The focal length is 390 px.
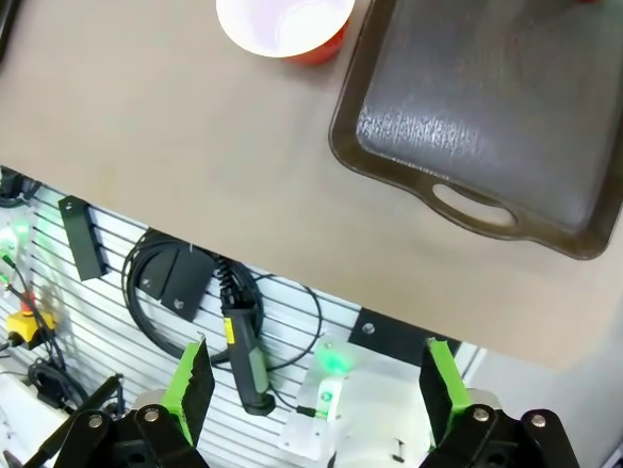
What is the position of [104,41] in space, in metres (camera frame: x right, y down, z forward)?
(-0.240, -0.226, 0.367)

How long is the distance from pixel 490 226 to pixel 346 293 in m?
0.153

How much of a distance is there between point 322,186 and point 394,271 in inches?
4.21

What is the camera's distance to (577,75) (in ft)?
0.940

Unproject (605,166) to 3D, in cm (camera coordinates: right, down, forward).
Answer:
(28.8, -6.8, 29.9)

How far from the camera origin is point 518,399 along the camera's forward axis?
4.378ft

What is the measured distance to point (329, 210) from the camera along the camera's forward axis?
1.196 feet

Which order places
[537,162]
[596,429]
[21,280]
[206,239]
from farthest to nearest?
1. [596,429]
2. [21,280]
3. [206,239]
4. [537,162]

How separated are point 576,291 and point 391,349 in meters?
0.270

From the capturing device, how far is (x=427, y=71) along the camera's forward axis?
316 millimetres

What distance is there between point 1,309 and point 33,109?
552 mm

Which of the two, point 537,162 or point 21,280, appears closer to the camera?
point 537,162

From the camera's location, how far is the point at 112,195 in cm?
40.5

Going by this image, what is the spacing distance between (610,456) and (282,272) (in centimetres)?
211.2

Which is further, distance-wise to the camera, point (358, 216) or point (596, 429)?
point (596, 429)

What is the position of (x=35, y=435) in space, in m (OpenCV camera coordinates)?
(-0.676, 0.487, 0.679)

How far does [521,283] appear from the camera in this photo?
1.129ft

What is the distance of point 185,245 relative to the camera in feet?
1.777

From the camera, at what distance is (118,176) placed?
1.307ft

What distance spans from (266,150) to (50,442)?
1.553ft

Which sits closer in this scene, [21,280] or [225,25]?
[225,25]

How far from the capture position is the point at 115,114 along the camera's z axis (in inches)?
15.09

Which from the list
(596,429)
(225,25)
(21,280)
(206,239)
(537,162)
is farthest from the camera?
(596,429)
